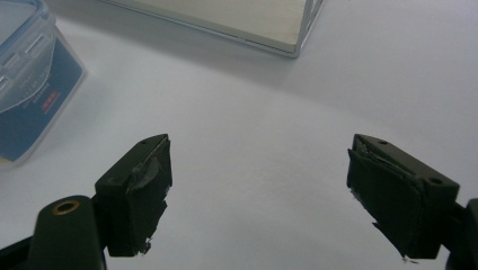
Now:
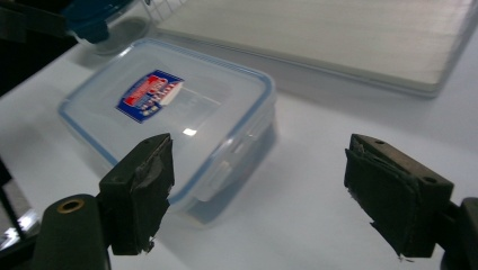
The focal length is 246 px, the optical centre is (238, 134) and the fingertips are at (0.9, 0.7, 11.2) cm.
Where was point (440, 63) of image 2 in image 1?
[299, 27]
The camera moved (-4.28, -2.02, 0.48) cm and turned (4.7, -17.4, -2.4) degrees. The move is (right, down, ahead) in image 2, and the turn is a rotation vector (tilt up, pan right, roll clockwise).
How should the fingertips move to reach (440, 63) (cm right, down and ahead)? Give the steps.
Match in image 1: (299, 27)
Lens distortion: small
With the camera's turn undone = (299, 27) rotated by (-4.7, 17.4, 2.4) degrees = (389, 42)
Disparity in x = 389 - 440 = -51 px
Pixels from centre = 389 - 238 = 151 px
Depth = (focal length × move right - pixels from centre × move ahead) / disparity = (246 × (-4.28) - 151 × 0.48) / (-51) = (-1052.88 - 72.48) / (-51) = -1125.36 / (-51) = 22.1 cm
Right of the camera ≈ 18.3 cm
Down from the camera ≈ -6.5 cm
From the fingertips = (right, down, depth) - fingertips = (18.3, -6.5, 22.1) - (0.9, 0.7, 11.2) = (17.4, -7.2, 10.9) cm
Would closing now pinch that exact spot? no
